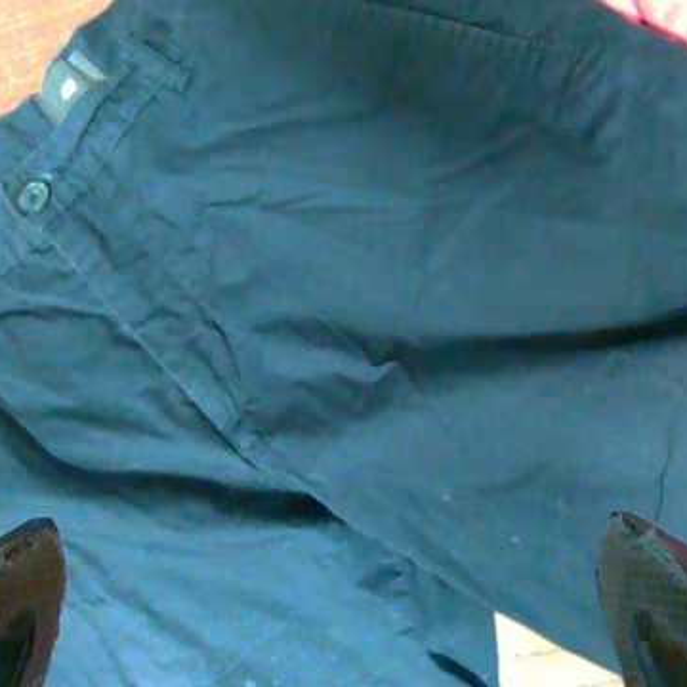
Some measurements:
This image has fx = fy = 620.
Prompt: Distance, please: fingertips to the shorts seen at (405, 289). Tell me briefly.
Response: 25.4 cm.

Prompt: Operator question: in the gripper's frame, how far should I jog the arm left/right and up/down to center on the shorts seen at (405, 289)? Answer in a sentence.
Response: Move the gripper 4.1 cm right and 4.3 cm down.

